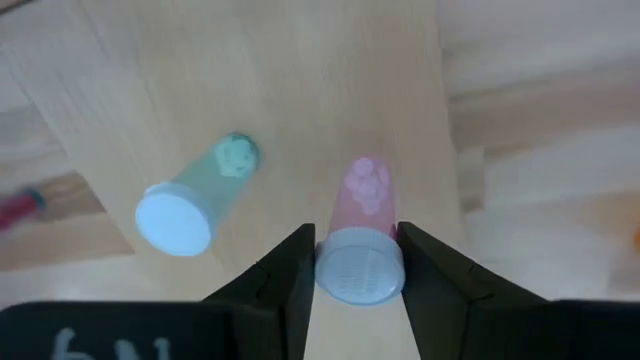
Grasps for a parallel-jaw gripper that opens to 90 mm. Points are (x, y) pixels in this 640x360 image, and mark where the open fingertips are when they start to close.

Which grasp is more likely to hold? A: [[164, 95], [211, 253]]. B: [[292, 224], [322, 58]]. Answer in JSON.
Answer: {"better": "A", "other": "misses"}

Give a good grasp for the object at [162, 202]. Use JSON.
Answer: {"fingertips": [[159, 143], [255, 221]]}

